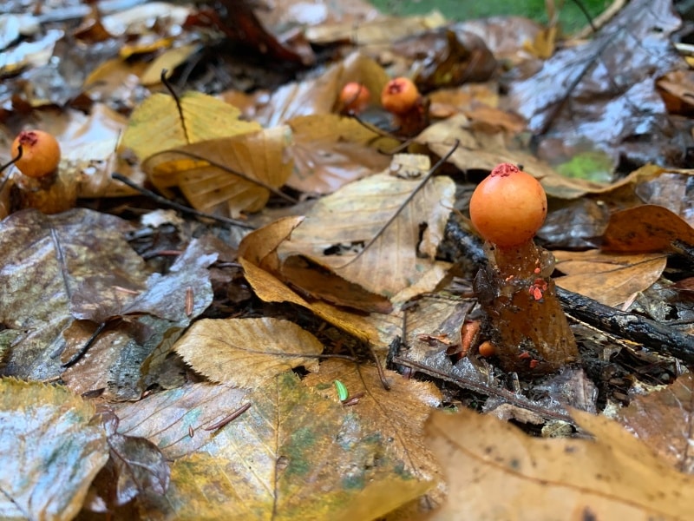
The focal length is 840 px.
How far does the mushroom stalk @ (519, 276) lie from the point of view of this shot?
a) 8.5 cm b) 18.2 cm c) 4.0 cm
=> b)
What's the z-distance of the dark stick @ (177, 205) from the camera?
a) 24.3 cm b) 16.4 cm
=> a)
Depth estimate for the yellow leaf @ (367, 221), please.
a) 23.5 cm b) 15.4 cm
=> a)
